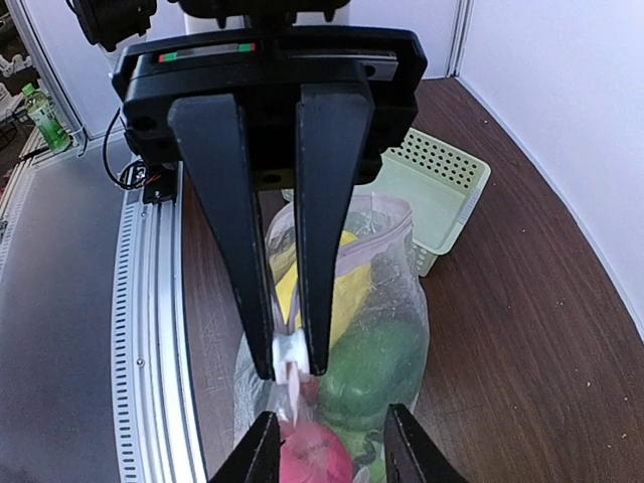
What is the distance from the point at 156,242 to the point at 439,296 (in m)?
0.463

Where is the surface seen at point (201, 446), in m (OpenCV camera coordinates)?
(-0.158, 0.261, 0.357)

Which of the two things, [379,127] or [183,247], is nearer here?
[379,127]

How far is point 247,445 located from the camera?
0.071 metres

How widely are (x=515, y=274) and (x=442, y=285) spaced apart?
129mm

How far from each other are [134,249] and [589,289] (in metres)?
0.781

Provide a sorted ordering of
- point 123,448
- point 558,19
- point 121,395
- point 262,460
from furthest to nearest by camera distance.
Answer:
point 558,19, point 121,395, point 123,448, point 262,460

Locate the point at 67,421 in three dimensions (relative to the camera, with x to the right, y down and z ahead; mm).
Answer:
(-387, 271, 357)

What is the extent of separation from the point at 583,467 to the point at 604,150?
51.4 centimetres

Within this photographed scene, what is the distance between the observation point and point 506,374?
39.4cm

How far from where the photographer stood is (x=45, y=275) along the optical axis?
0.497 metres

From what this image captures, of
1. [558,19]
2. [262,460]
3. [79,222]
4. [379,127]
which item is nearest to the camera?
[262,460]

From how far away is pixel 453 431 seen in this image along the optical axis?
1.183 ft

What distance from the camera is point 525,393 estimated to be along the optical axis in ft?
1.235

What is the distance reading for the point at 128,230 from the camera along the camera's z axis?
54.8 cm

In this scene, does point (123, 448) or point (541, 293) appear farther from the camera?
point (541, 293)

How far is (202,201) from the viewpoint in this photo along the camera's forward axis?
0.264 ft

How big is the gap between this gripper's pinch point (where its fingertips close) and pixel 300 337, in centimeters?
3.0

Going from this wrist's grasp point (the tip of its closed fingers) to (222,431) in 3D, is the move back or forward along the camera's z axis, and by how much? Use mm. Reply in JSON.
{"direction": "forward", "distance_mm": 279}

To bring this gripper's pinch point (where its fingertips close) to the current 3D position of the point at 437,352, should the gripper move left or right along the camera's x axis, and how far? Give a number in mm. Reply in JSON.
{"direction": "right", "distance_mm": 145}

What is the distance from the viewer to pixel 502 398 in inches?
14.83

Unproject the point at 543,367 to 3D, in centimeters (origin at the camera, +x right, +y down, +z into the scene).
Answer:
(30.8, 18.2, 39.3)

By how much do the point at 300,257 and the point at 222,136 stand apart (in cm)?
3.6

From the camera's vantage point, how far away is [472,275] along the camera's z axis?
482mm

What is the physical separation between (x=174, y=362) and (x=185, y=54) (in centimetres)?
43.7

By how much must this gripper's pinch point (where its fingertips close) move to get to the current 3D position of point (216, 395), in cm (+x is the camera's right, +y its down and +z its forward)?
(-14.4, 14.8, 30.4)

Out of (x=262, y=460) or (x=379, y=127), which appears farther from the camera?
(x=379, y=127)
